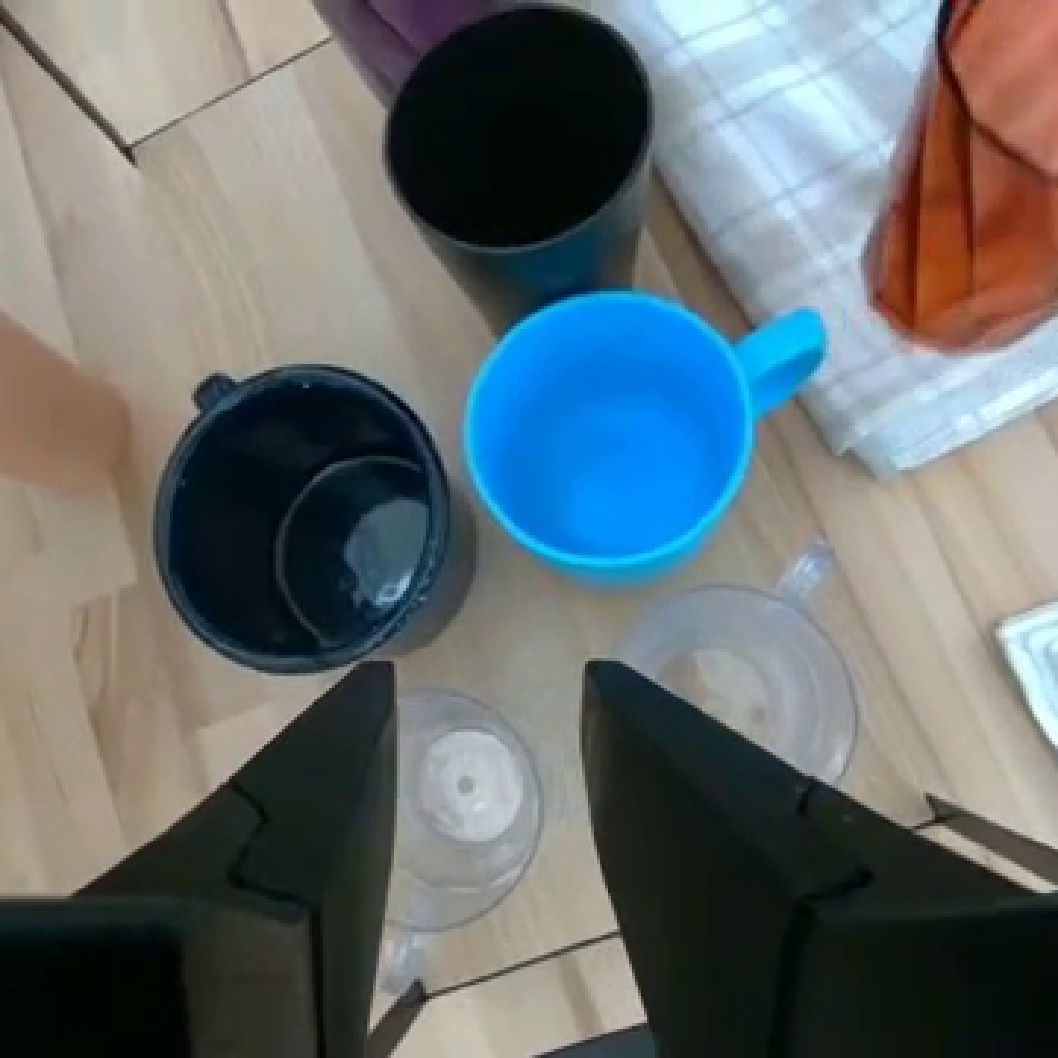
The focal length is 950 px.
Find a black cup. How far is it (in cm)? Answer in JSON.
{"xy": [521, 119], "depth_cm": 30.4}
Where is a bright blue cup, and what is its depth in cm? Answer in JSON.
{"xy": [618, 401], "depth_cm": 35.8}
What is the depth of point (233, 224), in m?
0.438
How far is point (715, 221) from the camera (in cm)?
39.9
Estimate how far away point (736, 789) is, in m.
0.074
